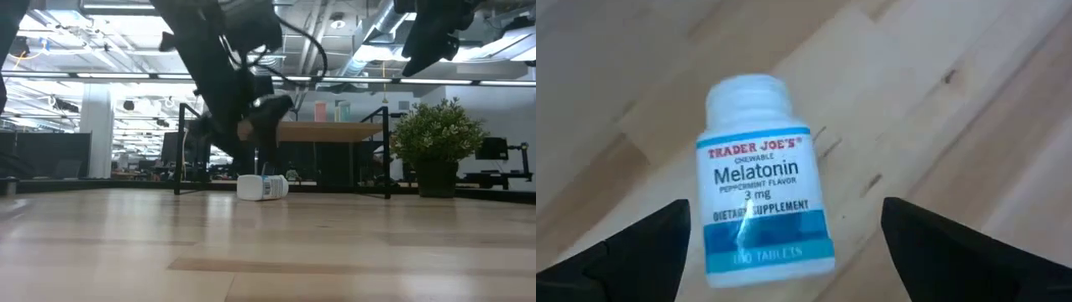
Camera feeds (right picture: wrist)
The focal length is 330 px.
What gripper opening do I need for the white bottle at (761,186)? 4.7 cm
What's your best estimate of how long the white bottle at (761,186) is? 8.4 cm
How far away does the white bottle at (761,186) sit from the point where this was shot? 12.5 cm
